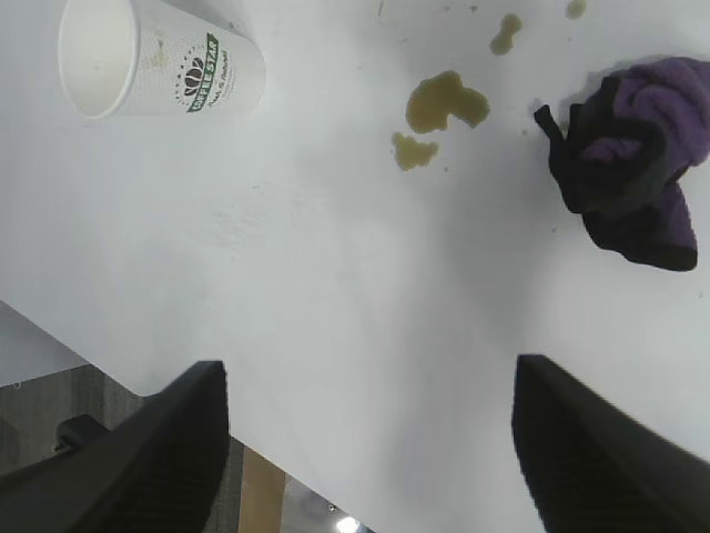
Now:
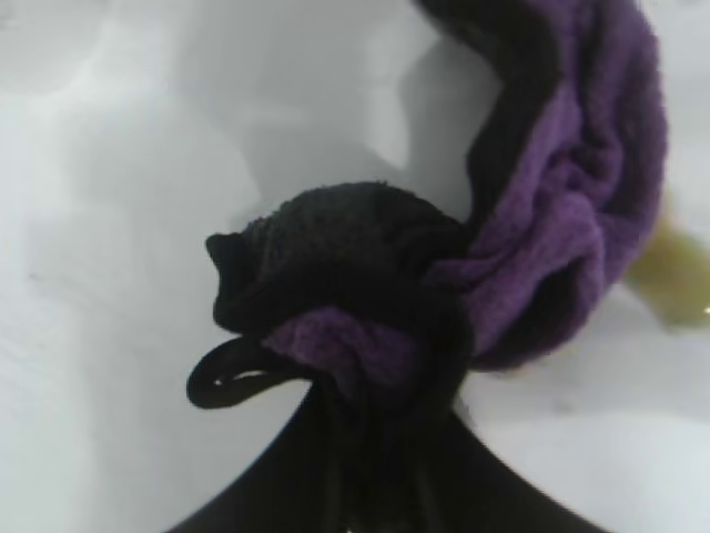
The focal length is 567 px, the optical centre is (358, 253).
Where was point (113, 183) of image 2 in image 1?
[281, 135]
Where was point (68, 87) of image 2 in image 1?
[260, 102]
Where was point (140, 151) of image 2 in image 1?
[289, 119]
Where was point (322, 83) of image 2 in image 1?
[348, 70]
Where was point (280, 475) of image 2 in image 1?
on the gripper
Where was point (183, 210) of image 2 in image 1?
[307, 137]
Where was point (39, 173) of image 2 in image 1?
[254, 140]
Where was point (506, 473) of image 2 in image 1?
on the gripper
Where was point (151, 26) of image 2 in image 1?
[286, 68]
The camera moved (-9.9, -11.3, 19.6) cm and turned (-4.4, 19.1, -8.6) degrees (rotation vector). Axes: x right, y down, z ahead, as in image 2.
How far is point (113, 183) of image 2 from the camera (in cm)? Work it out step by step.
In image 1: (281, 135)
Lens distortion: small
Without the rotation = (281, 135) rotated by (4.4, -19.1, 8.6) degrees = (93, 46)
Disparity in y = 46 - 183 = -137 px
Pixels from centre = 46 - 253 = -207 px
Depth = (focal length × move down - pixels from centre × move ahead) / disparity = (567 × (-11.3) - (-207) × 19.6) / (-137) = (-6407.1 - (-4057.2)) / (-137) = -2349.9 / (-137) = 17.2 cm
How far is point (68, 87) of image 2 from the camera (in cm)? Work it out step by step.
In image 1: (260, 102)
Lens distortion: small
Without the rotation = (260, 102) rotated by (4.4, -19.1, 8.6) degrees = (72, 2)
Disparity in y = 2 - 87 = -85 px
Pixels from centre = 2 - 253 = -251 px
Depth = (focal length × move down - pixels from centre × move ahead) / disparity = (567 × (-11.3) - (-251) × 19.6) / (-85) = (-6407.1 - (-4919.6)) / (-85) = -1487.5 / (-85) = 17.5 cm
